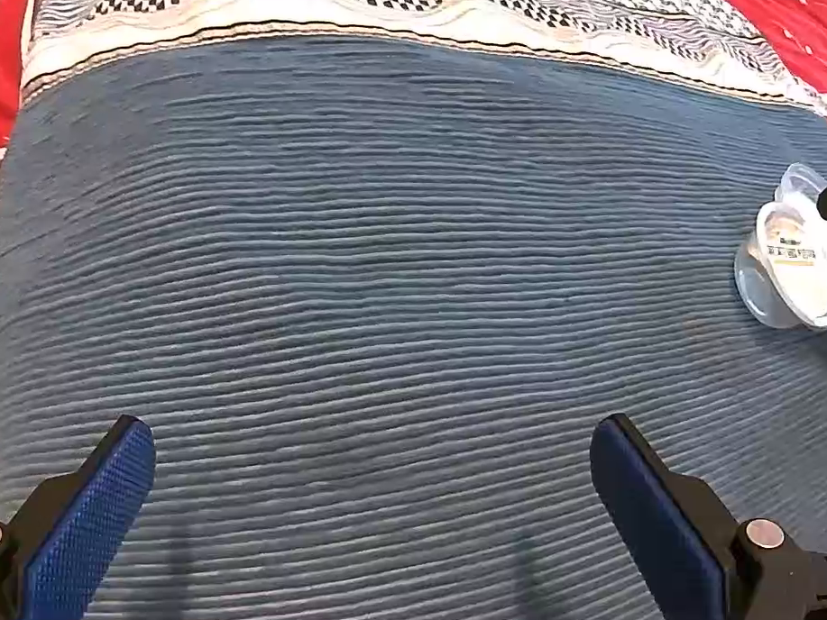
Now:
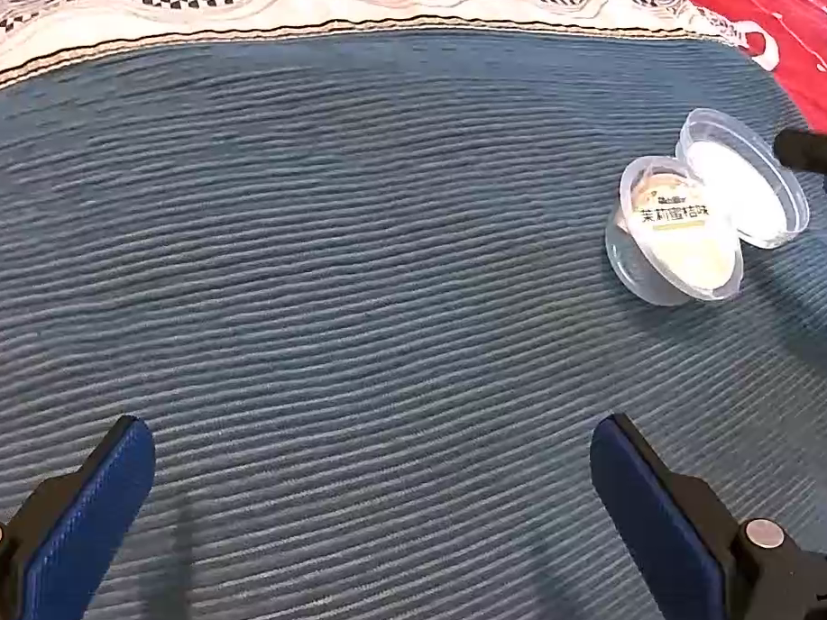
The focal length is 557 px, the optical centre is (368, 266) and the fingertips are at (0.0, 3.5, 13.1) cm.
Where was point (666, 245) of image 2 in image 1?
[785, 277]
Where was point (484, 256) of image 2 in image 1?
[650, 266]
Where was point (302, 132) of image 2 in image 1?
[504, 138]
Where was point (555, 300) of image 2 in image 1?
[700, 310]
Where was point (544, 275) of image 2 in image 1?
[693, 288]
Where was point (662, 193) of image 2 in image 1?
[783, 234]
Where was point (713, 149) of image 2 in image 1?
[805, 202]
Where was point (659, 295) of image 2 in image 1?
[774, 317]
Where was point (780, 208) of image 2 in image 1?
out of view
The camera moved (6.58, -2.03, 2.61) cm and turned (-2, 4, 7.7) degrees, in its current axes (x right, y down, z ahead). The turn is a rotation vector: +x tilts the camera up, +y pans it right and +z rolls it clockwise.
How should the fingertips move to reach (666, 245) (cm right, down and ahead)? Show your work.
In image 1: (785, 277)
Lens distortion: too large to triangulate
Depth: about 20.0 cm
Right of the camera: about 11.9 cm
Down from the camera: about -0.8 cm
Offset = (right, down, depth) - fingertips = (11.9, -0.8, 20.0) - (0.0, 3.5, 13.1) = (11.9, -4.3, 6.9) cm
Between the fingers? no
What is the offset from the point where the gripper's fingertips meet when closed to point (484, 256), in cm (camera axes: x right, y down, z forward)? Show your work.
In image 1: (650, 266)
Lens distortion: too large to triangulate
Depth: about 21.1 cm
Right of the camera = (x - centre x) * depth / focal length = (484 - 368) * 21.1 / 557 = 4.4 cm
Down from the camera = (y - centre y) * depth / focal length = (256 - 266) * 21.1 / 557 = -0.4 cm
Offset = (right, down, depth) - fingertips = (4.4, -0.4, 21.1) - (0.0, 3.5, 13.1) = (4.4, -3.9, 8.0) cm
Between the fingers? no
